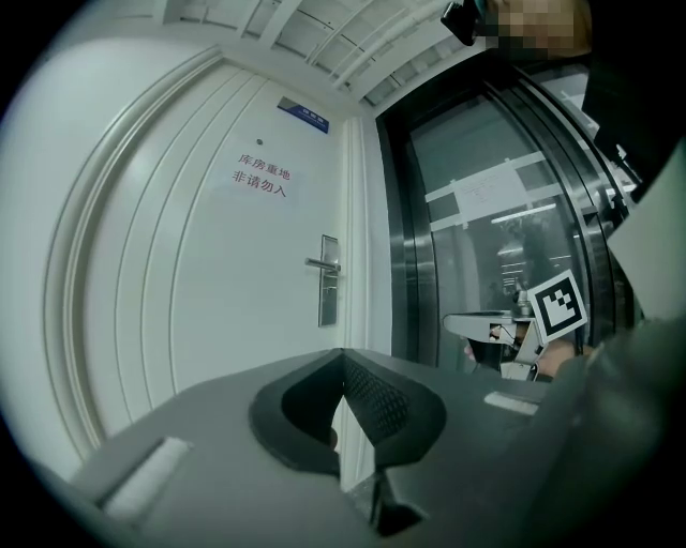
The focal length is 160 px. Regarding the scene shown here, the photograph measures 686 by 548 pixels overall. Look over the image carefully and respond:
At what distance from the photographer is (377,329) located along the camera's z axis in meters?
0.637

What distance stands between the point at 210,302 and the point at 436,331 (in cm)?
84.3

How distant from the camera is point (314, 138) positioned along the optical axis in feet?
2.053

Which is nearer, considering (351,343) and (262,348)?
(262,348)

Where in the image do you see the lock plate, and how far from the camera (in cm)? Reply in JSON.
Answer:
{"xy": [328, 280], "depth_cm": 56.4}

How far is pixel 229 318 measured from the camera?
36.2 centimetres

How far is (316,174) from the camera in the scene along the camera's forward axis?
1.984 feet

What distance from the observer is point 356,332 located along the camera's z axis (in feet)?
1.843

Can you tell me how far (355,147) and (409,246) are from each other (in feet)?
2.047

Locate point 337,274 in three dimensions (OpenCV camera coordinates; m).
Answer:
(-0.027, 0.017, 0.589)

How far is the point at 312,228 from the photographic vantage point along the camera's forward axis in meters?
0.561

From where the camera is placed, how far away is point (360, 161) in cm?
75.2

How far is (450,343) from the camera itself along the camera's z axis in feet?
1.959

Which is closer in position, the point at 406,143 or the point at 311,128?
the point at 311,128

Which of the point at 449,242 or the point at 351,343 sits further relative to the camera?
the point at 449,242

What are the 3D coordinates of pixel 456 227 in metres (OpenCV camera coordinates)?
(0.526, -0.201, 0.661)

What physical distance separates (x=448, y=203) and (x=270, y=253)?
83.0 cm

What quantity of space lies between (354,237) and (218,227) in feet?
1.543
